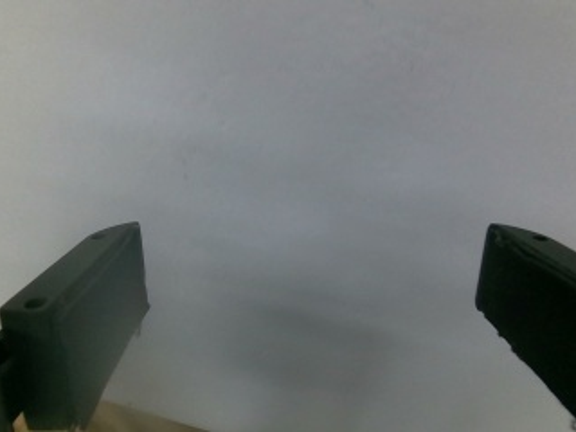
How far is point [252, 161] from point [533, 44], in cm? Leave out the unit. 11.9
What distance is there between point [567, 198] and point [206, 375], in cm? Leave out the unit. 17.7
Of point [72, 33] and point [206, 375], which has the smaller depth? point [72, 33]
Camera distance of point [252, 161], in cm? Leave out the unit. 16.0
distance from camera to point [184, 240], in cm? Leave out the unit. 16.7
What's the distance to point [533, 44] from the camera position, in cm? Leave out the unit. 15.5
